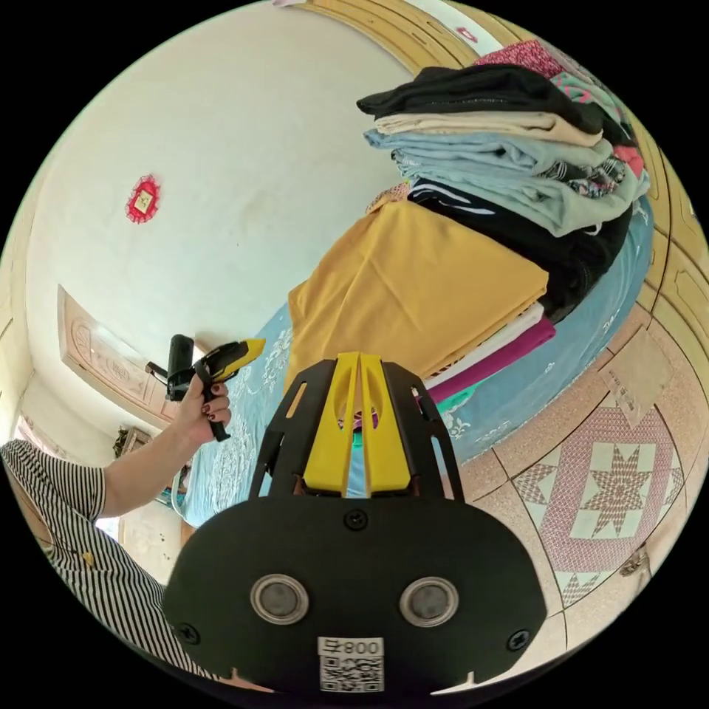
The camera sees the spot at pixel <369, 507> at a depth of 4.7 centimetres.
